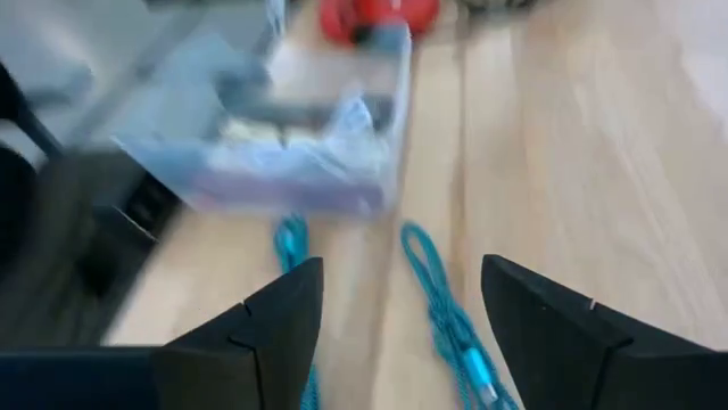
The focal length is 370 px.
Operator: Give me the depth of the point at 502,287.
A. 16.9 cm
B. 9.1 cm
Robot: B.
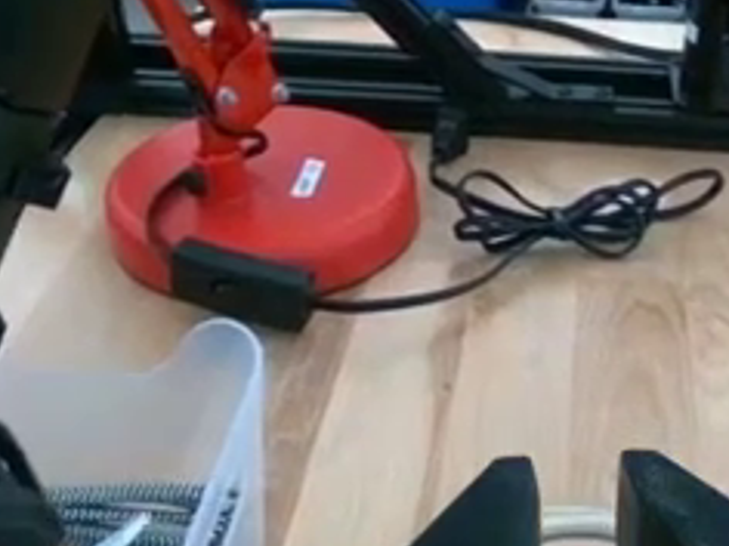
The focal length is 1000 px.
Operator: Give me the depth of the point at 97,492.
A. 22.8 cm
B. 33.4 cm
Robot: B.
